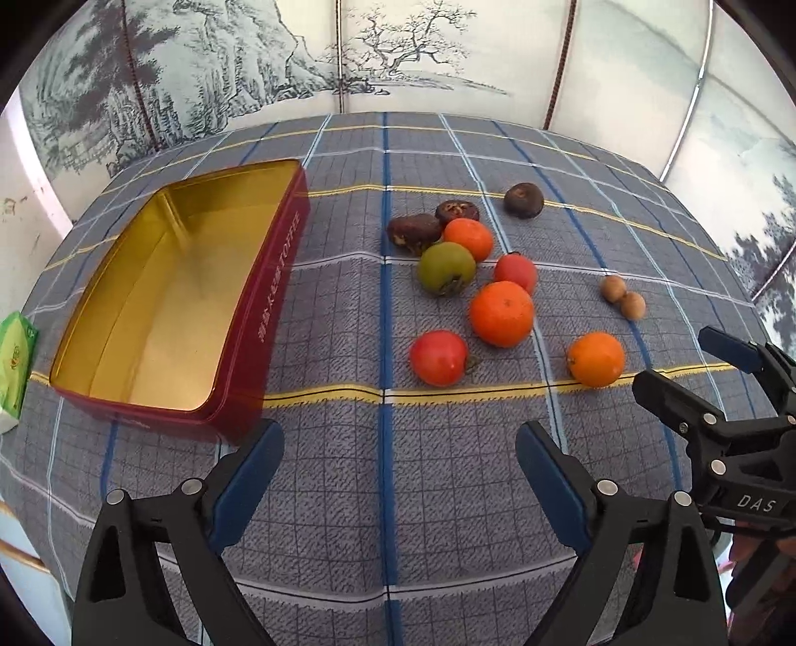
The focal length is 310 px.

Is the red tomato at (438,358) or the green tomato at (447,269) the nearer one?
The red tomato
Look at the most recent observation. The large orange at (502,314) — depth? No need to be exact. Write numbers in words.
One hundred sixty-seven millimetres
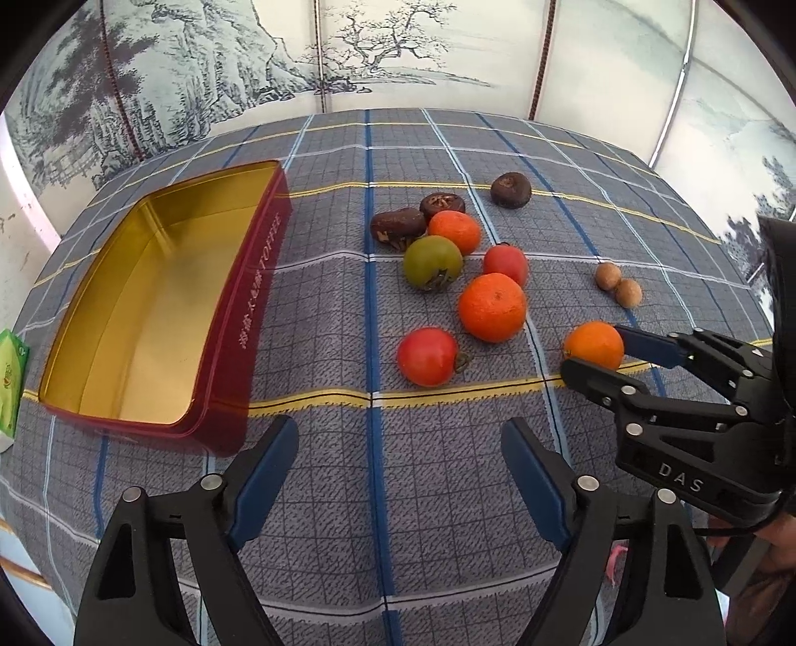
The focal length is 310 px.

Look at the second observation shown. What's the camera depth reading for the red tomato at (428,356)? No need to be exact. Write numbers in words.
One hundred forty-nine millimetres
